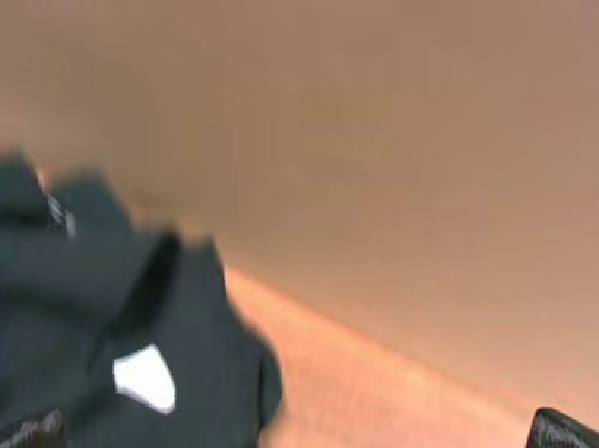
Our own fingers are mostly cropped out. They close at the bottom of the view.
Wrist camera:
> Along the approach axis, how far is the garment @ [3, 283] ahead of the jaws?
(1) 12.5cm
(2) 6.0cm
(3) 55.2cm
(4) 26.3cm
1
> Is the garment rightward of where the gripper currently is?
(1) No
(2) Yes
1
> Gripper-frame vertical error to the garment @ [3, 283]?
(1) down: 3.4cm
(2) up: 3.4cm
1
